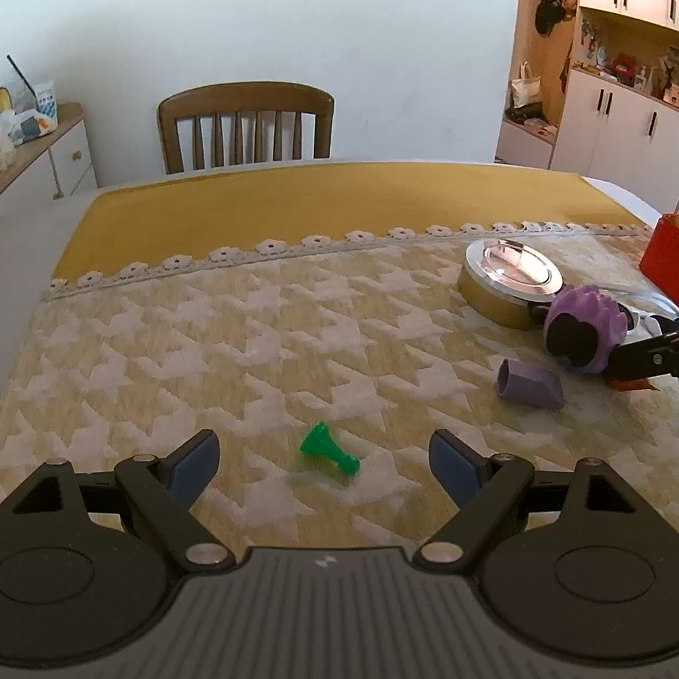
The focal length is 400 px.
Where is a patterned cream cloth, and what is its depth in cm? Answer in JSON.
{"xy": [276, 358], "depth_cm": 21.0}
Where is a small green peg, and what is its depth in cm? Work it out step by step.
Position in the image: (327, 447)
Endpoints: (308, 432), (351, 475)
Size in pixels = sqrt((351 - 308)^2 + (475 - 432)^2) = 61 px
Real size: about 2.6 cm
Depth = focal length * real size / size in pixels = 400 * 2.6 / 61 = 17.0 cm
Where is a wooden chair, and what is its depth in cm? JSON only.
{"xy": [247, 100], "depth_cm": 84.3}
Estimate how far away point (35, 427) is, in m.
0.167
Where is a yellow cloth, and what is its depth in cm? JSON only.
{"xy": [329, 203], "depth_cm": 34.8}
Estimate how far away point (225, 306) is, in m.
0.240
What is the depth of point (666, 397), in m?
0.191
